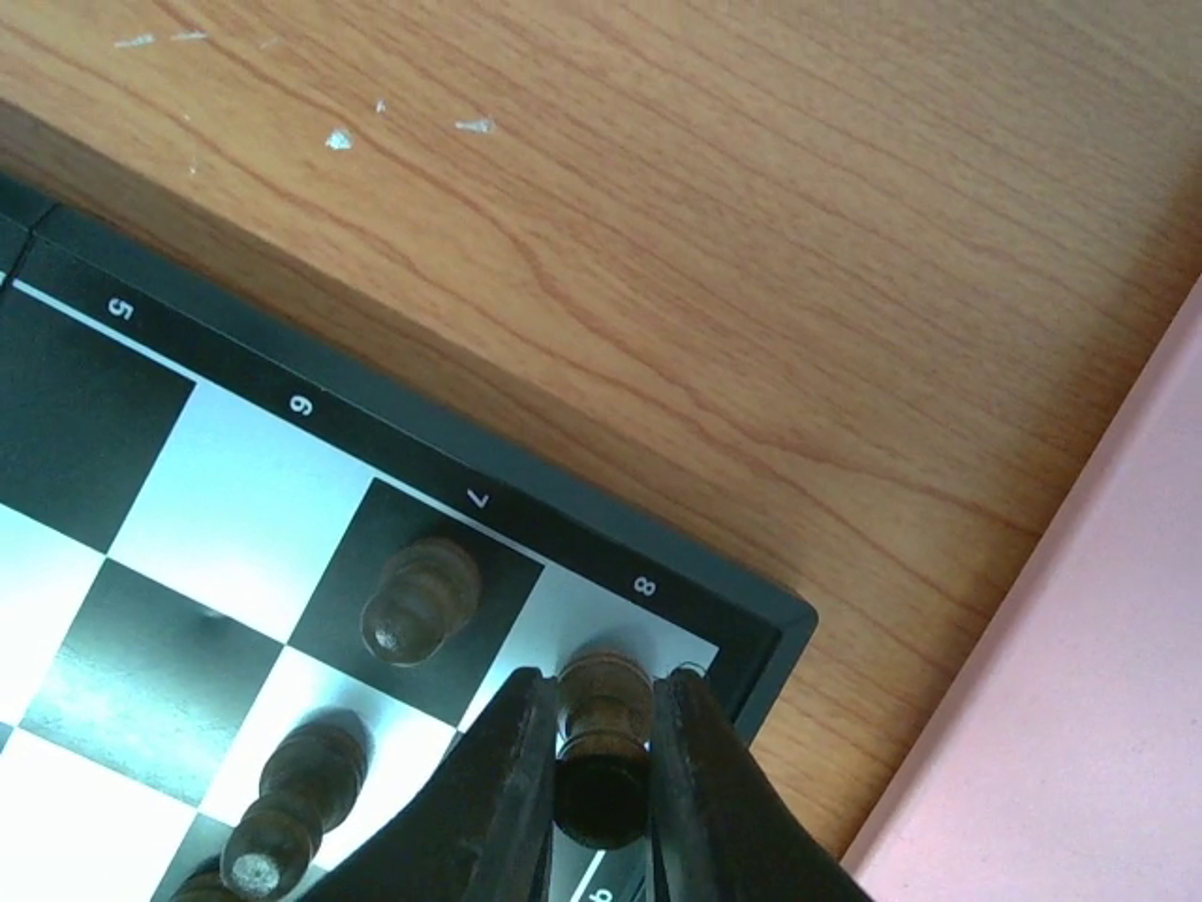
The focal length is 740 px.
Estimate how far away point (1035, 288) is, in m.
0.142
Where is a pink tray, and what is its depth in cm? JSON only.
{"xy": [1048, 784], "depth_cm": 14.7}
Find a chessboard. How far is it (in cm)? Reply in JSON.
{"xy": [215, 480], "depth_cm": 11.8}
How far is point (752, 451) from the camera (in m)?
0.140
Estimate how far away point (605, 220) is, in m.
0.135
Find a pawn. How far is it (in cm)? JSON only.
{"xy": [310, 780], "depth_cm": 11.0}
